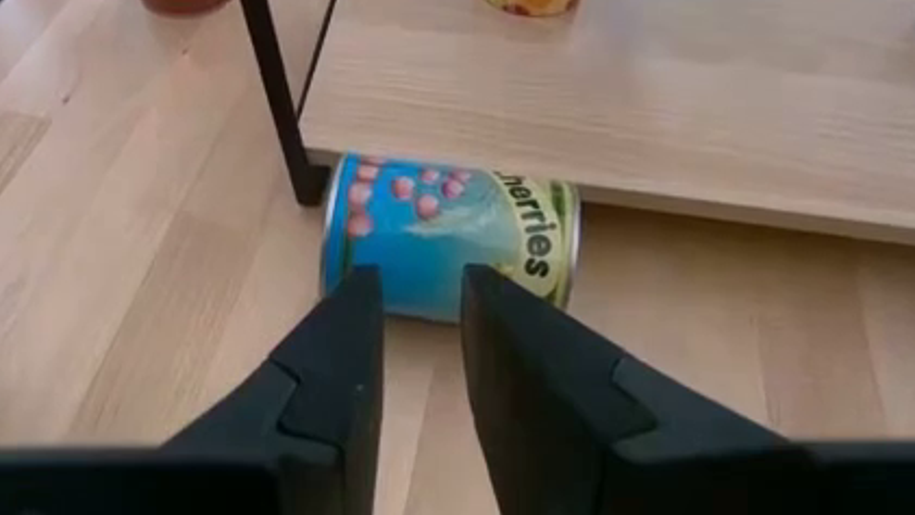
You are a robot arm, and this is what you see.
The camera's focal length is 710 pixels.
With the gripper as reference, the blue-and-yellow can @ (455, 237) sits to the right.
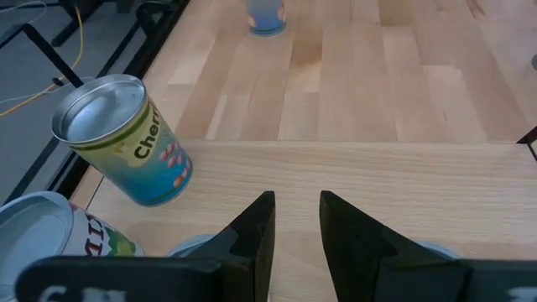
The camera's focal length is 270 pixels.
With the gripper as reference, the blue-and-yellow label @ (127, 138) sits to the left.
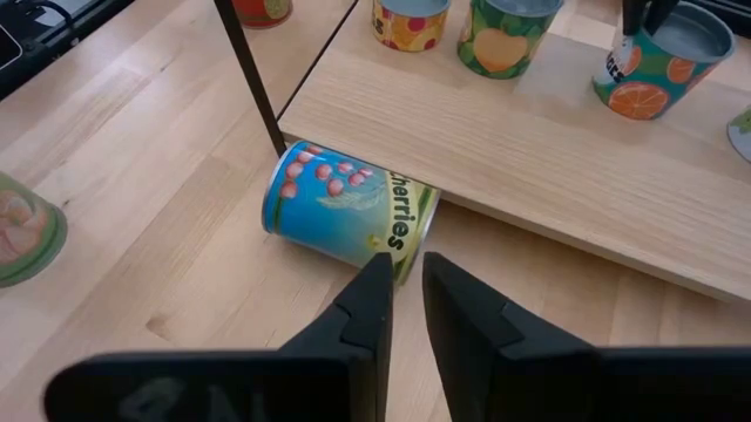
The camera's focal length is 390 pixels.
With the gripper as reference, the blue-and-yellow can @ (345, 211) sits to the left.
